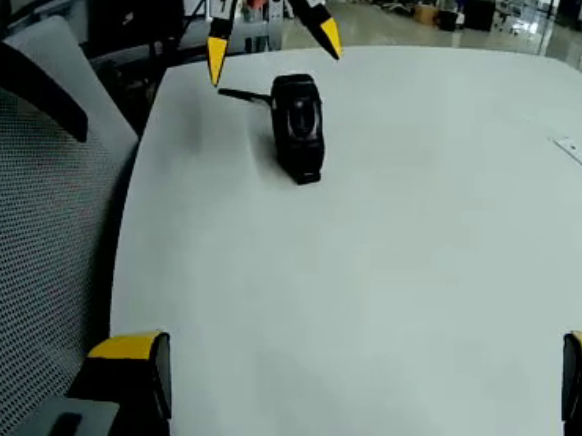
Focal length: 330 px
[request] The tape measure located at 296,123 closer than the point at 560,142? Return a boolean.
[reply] True
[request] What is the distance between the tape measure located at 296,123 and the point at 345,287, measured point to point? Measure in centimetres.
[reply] 15.7 cm
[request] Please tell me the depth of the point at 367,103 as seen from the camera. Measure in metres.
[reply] 0.456 m
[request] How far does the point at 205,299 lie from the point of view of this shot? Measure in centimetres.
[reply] 24.1 cm
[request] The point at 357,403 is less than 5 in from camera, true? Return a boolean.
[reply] False
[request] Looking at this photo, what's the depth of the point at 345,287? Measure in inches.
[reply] 9.6 in
